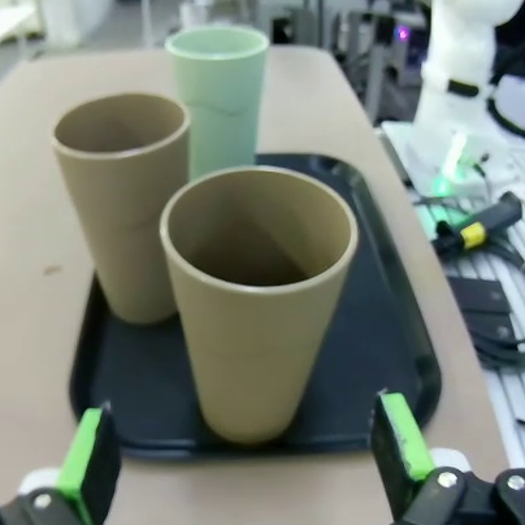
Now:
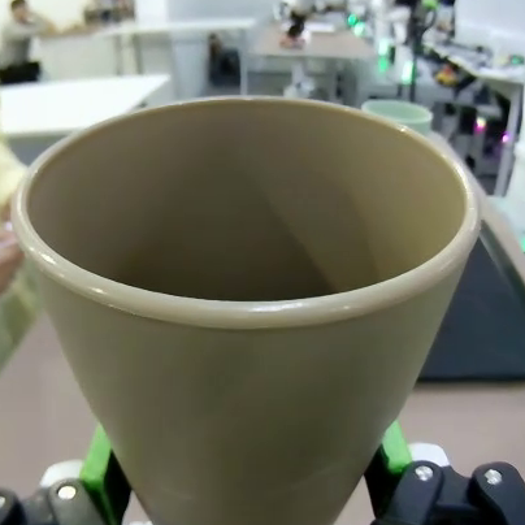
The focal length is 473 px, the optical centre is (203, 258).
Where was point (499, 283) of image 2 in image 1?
[373, 277]
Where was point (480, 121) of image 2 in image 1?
[400, 31]
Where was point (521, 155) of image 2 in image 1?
[430, 78]
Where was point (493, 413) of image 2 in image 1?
[326, 507]
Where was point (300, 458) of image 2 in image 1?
on the gripper
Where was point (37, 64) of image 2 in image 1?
out of view
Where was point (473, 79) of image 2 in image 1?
out of view
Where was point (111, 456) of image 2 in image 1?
on the gripper
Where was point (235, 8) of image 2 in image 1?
out of view
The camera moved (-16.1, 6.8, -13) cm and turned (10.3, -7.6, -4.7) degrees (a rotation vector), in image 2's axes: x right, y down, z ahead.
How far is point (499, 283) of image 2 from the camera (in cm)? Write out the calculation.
Match in image 1: (373, 277)
Lens distortion: too large to triangulate
Depth by eye ≈ 49.0 cm
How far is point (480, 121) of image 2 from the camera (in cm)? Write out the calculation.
Match in image 1: (400, 31)
Lens distortion: too large to triangulate
Depth by eye ≈ 263.9 cm
